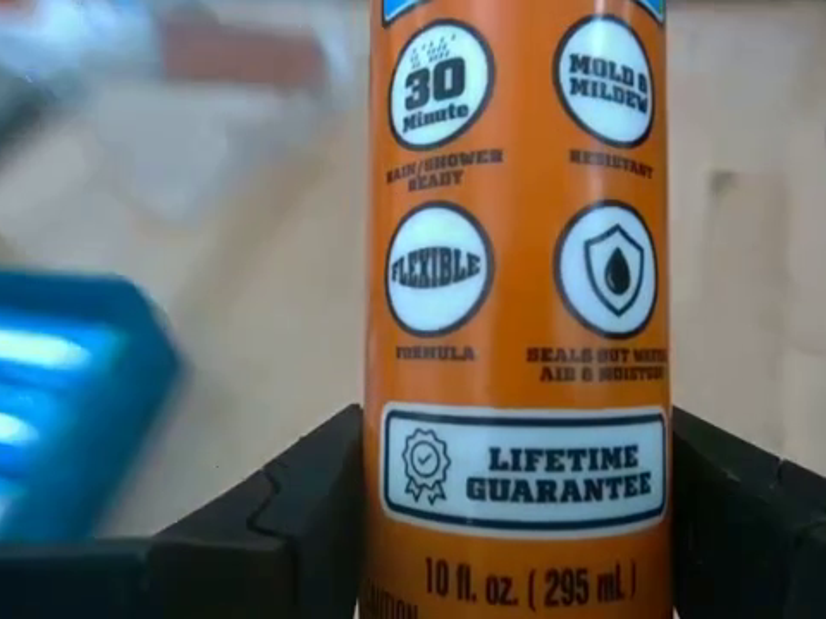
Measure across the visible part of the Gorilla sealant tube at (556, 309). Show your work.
True span ~ 4.2 cm
Opposite edges: (369, 309), (666, 309)
Span in the image = 666 - 369 = 297 px
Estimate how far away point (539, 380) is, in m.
0.069
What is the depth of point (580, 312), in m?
0.070
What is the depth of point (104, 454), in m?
0.291
